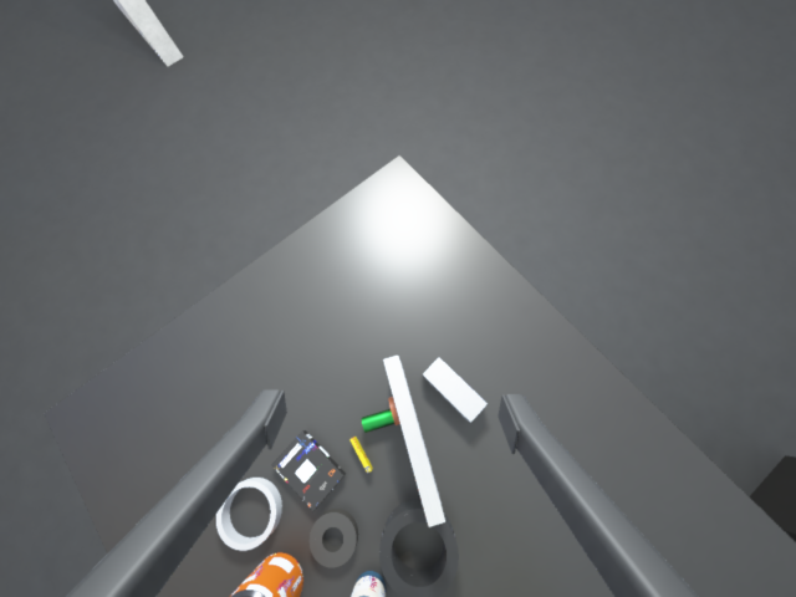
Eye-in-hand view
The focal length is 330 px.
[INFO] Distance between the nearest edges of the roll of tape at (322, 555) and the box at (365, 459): 6.7 centimeters
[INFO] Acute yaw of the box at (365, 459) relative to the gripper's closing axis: 57°
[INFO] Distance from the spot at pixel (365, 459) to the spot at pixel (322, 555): 14.1 centimeters
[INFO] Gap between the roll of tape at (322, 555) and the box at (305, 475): 1.2 centimeters
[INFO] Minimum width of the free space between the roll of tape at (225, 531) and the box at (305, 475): 2.4 centimeters
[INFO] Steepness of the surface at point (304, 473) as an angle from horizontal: 0°
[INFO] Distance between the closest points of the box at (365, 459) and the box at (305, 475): 3.4 centimeters
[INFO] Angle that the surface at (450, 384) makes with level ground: 0°
